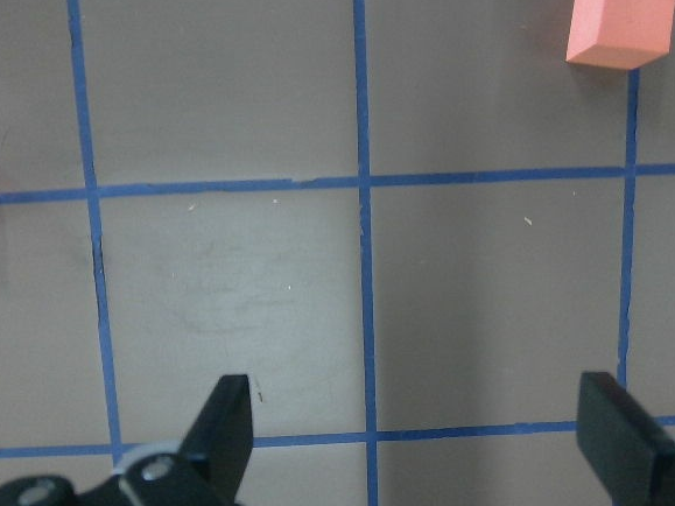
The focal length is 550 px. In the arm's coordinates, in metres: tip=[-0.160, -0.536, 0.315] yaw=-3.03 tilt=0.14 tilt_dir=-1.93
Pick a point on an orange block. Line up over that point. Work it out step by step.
Orange block: at (623, 15)
Going straight down, the gripper lands at: (373, 264)
Offset right in the image ≈ 0.191 m
Offset up in the image ≈ 0.196 m
Image right, in the arm's axes = (cos(yaw), sin(yaw)) = (cos(-3.03), sin(-3.03)) = (-0.994, -0.111)
Image up, in the arm's axes = (-sin(yaw), cos(yaw)) = (0.111, -0.994)
Move = offset right × image right + offset up × image up = 0.191 × (-0.994, -0.111) + 0.196 × (0.111, -0.994) = (-0.168, -0.216) m
Goal = tip + move = (-0.160, -0.536) + (-0.168, -0.216) = (-0.328, -0.752) m
Length of the move = √((-0.168)² + (-0.216)²) = 0.274 m
Lined up before moving (within 0.02 m)? 0.274 ≥ 0.02, so no
